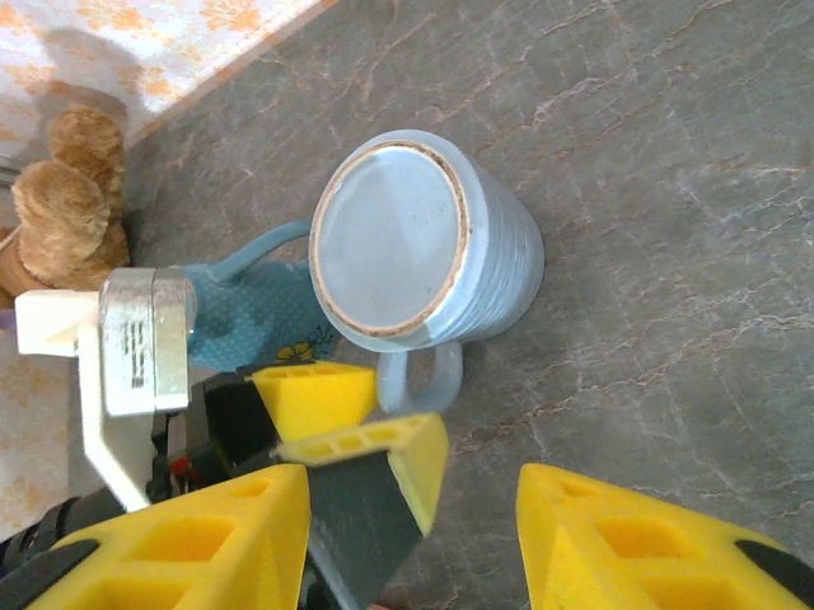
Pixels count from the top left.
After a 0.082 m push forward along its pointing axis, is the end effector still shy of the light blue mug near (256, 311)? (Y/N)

Y

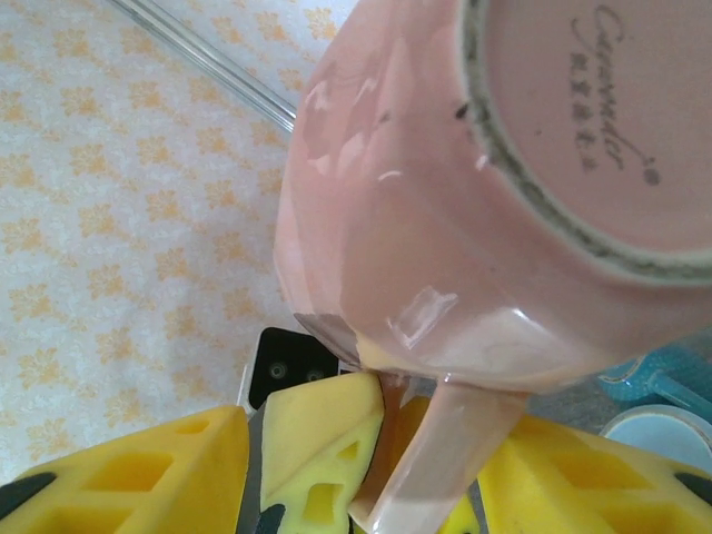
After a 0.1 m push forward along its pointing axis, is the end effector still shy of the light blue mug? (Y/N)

Y

